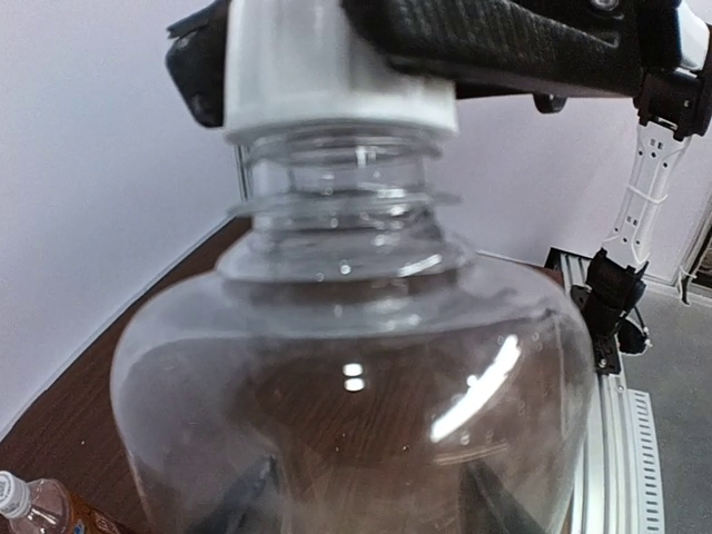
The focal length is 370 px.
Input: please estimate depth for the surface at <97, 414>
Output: roughly 387 mm
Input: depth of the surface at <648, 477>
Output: roughly 319 mm
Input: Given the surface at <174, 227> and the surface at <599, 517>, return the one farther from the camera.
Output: the surface at <174, 227>
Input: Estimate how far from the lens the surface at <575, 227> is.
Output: roughly 665 mm
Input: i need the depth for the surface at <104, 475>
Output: roughly 322 mm
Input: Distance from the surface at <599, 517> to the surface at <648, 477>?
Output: roughly 94 mm
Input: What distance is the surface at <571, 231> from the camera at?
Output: roughly 673 mm
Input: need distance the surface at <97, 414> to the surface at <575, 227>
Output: roughly 872 mm
